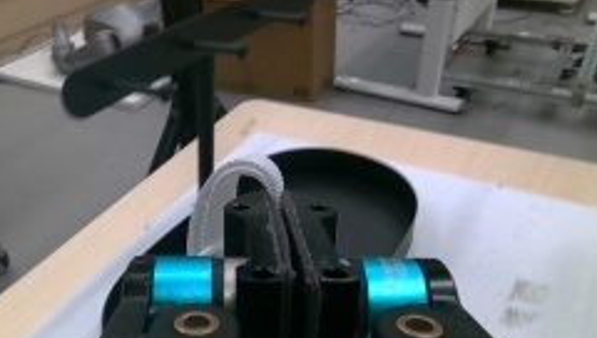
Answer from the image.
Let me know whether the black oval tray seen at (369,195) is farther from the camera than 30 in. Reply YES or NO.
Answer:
NO
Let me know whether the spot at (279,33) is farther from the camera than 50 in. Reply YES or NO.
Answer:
YES
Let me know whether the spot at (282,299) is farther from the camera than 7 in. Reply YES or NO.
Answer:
NO
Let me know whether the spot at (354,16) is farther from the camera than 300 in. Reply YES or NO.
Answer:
NO
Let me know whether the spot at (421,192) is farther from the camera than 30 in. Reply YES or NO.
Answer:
NO
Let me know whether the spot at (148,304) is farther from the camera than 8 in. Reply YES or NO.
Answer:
NO
